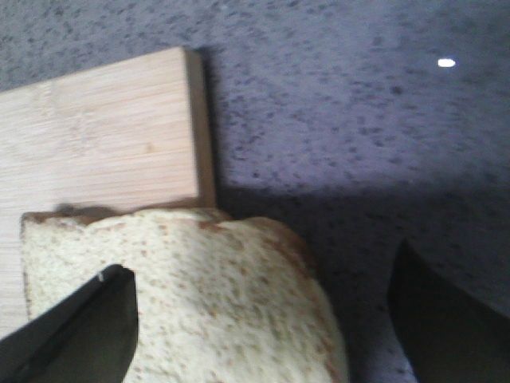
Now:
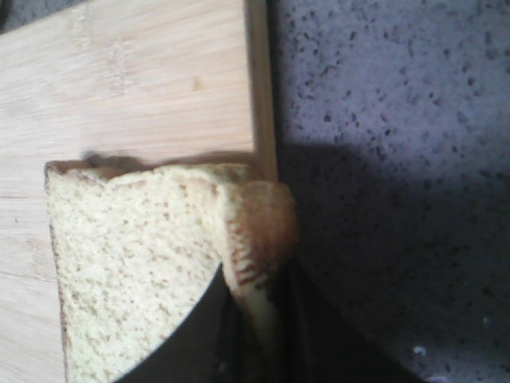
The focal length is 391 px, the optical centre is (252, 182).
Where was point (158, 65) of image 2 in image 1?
[116, 133]
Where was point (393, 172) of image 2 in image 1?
[305, 217]
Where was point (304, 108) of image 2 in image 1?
[237, 167]
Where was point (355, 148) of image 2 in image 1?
[276, 198]
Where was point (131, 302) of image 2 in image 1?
hidden
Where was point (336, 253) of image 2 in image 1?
hidden
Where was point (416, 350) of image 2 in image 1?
hidden
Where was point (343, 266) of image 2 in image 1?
hidden
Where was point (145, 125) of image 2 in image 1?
[102, 182]
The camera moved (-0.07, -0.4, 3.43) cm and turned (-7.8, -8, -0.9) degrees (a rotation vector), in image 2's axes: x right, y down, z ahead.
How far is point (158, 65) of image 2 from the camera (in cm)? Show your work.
Match in image 1: (116, 133)
Lens distortion: small
With the camera's turn undone = (116, 133) rotated by (7.8, 8, 0.9) degrees = (173, 79)
Shift in x = 173 - 158 = 15 px
Pixels from centre = 173 - 252 = -79 px
Depth = (focal length · move right - pixels from centre · move ahead) / shift = (391 · (-0.07) - (-79) · 3.43) / 15 = (-27.37 - (-270.97)) / 15 = 243.6 / 15 = 16.2 cm
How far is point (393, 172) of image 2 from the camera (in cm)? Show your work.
Match in image 1: (305, 217)
Lens distortion: small
With the camera's turn undone = (305, 217) rotated by (7.8, 8, 0.9) degrees = (362, 165)
Shift in x = 362 - 393 = -31 px
Pixels from centre = 362 - 252 = 110 px
Depth = (focal length · move right - pixels from centre · move ahead) / shift = (391 · (-0.07) - 110 · 3.43) / (-31) = (-27.37 - 377.3) / (-31) = -404.67 / (-31) = 13.1 cm
